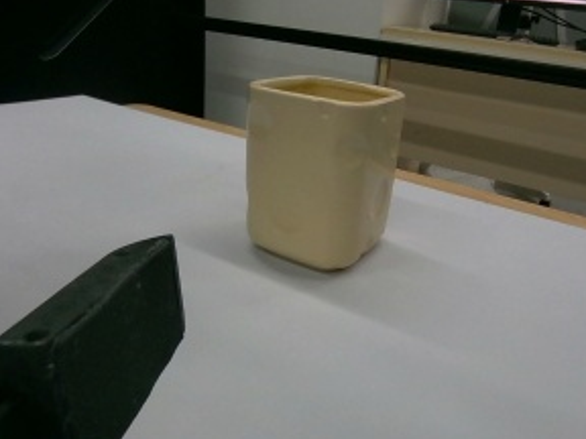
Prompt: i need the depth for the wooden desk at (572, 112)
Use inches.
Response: Estimated at 50.8in.

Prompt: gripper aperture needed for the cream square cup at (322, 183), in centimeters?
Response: Best guess: 9.5cm.

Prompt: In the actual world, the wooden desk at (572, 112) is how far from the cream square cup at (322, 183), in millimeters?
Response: roughly 1270mm

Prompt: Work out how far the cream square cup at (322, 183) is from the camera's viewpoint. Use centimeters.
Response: Approximately 25.5cm.

